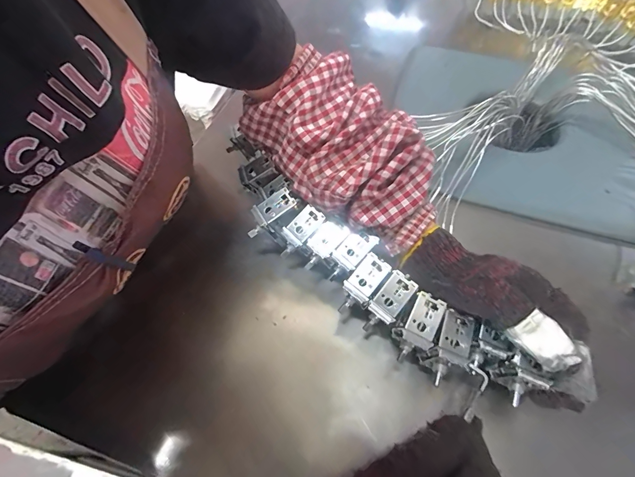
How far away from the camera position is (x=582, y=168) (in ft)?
1.413

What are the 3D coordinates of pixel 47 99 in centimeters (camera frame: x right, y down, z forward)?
(-13.3, -6.8, 16.7)

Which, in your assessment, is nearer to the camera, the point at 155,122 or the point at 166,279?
the point at 155,122

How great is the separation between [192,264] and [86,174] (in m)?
0.233

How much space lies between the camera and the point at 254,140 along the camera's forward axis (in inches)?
12.84

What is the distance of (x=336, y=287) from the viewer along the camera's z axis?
0.336 meters

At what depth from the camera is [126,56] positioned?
20.0 centimetres

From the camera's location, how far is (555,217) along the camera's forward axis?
390mm

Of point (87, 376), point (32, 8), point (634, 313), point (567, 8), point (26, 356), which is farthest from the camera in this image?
point (567, 8)

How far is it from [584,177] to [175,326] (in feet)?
1.715

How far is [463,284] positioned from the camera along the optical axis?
0.812ft

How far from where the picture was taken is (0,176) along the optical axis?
6.64 inches

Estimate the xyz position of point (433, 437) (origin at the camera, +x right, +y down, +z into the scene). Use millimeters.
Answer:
(73, 124, 213)

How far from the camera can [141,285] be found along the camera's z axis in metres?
0.387

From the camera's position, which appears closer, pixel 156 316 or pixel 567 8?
pixel 156 316

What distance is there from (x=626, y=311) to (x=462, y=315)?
0.759ft

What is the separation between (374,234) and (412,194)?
0.047m

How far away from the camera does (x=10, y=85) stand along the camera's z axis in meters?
0.156

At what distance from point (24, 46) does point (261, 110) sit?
16.4cm

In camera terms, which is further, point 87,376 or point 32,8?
point 87,376

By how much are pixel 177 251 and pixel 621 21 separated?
81.6cm

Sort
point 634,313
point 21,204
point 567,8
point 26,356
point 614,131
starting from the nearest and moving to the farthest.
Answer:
point 21,204
point 26,356
point 634,313
point 614,131
point 567,8

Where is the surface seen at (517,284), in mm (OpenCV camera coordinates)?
(141, 32, 240)
